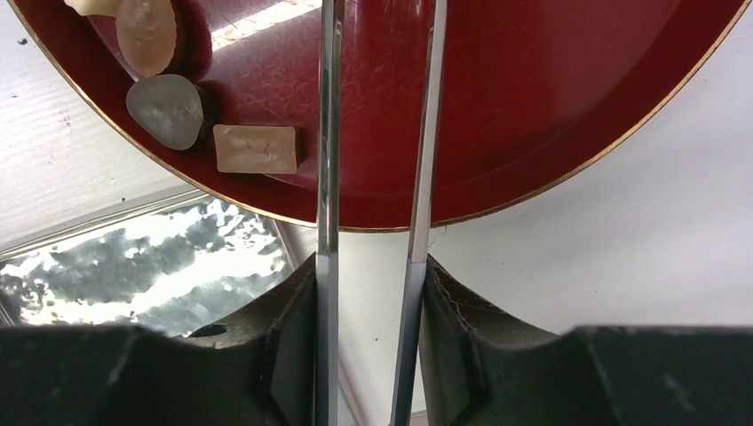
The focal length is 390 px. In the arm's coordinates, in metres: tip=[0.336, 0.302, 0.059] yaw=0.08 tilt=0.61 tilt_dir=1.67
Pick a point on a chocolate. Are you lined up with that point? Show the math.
Chocolate: at (168, 106)
Spot straight below the gripper: (371, 238)
Gap right in the image: about -0.087 m
Gap up in the image: about 0.057 m
Image right, in the arm's axes = (cos(yaw), sin(yaw)) = (cos(0.08), sin(0.08)) = (0.997, 0.080)
Image up, in the arm's axes = (-sin(yaw), cos(yaw)) = (-0.080, 0.997)
Move = gap right * image right + gap up * image up = -0.087 * (0.997, 0.080) + 0.057 * (-0.080, 0.997) = (-0.091, 0.050) m
New position = tip + move = (0.336, 0.302) + (-0.091, 0.050) = (0.245, 0.352) m
Length of the move = sqrt((-0.091)^2 + 0.050^2) = 0.104 m
Lined up (within 0.02 m)? 0.104 >= 0.02, so no
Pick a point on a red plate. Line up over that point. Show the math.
Red plate: at (566, 68)
Spot straight below the gripper: (371, 238)
Gap right in the image: about 0.086 m
Gap up in the image: about 0.072 m
Image right, in the arm's axes = (cos(yaw), sin(yaw)) = (cos(0.08), sin(0.08)) = (0.997, 0.080)
Image up, in the arm's axes = (-sin(yaw), cos(yaw)) = (-0.080, 0.997)
Move = gap right * image right + gap up * image up = 0.086 * (0.997, 0.080) + 0.072 * (-0.080, 0.997) = (0.080, 0.079) m
New position = tip + move = (0.336, 0.302) + (0.080, 0.079) = (0.416, 0.381) m
Length of the move = sqrt(0.080^2 + 0.079^2) = 0.112 m
Already lined up (within 0.02 m)? 0.112 >= 0.02, so no
